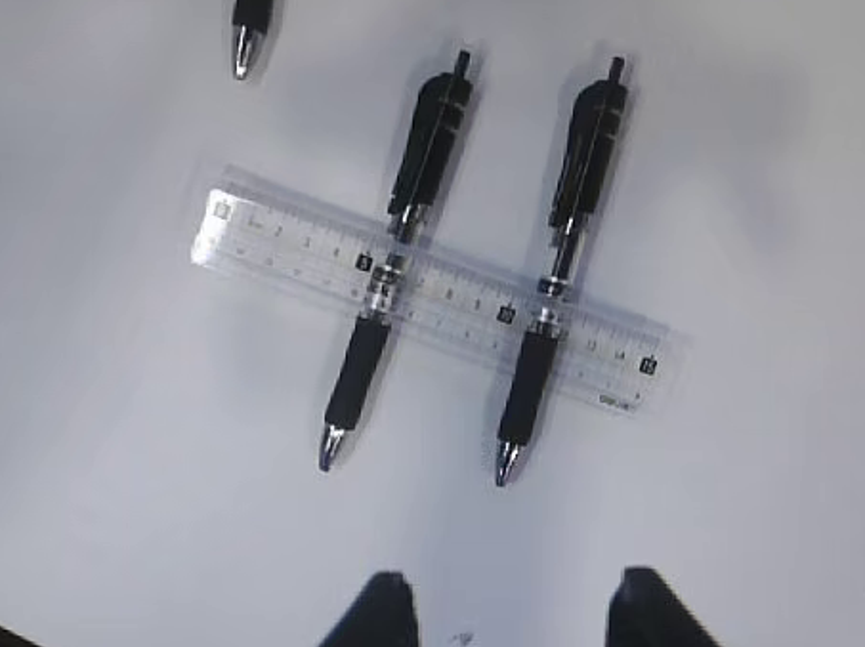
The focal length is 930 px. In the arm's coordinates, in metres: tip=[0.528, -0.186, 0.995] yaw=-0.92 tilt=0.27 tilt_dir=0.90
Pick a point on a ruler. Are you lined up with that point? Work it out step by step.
Ruler: at (434, 289)
Spot straight below the gripper: (534, 379)
Gap right in the picture ≈ -0.034 m
Gap up in the picture ≈ 0.030 m
Picture right, in the arm's axes = (cos(yaw), sin(yaw)) = (cos(-0.92), sin(-0.92)) = (0.606, -0.796)
Picture up, in the arm's axes = (-sin(yaw), cos(yaw)) = (0.796, 0.606)
Move = gap right × picture right + gap up × picture up = -0.034 × (0.606, -0.796) + 0.030 × (0.796, 0.606) = (0.003, 0.045) m
New position = tip + move = (0.528, -0.186) + (0.003, 0.045) = (0.531, -0.141) m
Length of the move = √(0.003² + 0.045²) = 0.045 m
Lined up (within 0.02 m)? 0.045 ≥ 0.02, so no
